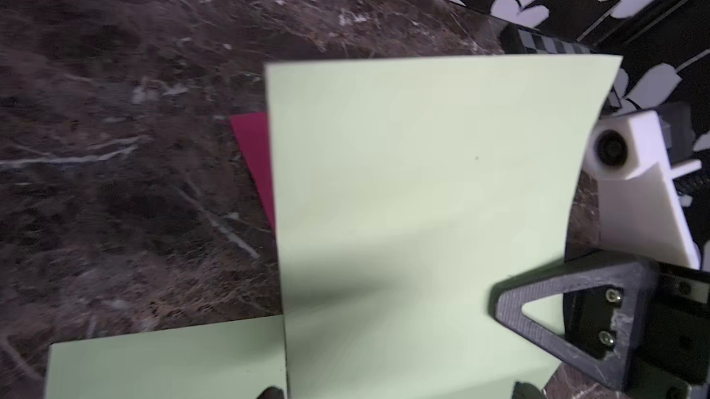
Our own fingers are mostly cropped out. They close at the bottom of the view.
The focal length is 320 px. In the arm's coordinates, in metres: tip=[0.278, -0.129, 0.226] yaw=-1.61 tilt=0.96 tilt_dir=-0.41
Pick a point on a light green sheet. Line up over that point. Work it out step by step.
Light green sheet: pixel (425, 154)
Where the gripper would land: (328, 383)
Offset right in the image ≈ 0.009 m
Offset up in the image ≈ 0.075 m
Image right, in the arm's axes = (cos(yaw), sin(yaw)) = (cos(-1.61), sin(-1.61)) = (-0.039, -0.999)
Image up, in the arm's axes = (-sin(yaw), cos(yaw)) = (0.999, -0.039)
Move = offset right × image right + offset up × image up = 0.009 × (-0.039, -0.999) + 0.075 × (0.999, -0.039) = (0.075, -0.012) m
Target = tip + move = (0.278, -0.129) + (0.075, -0.012) = (0.353, -0.141) m
Length of the move = √(0.075² + (-0.012)²) = 0.076 m
Lined up already (within 0.02 m)? 0.076 ≥ 0.02, so no
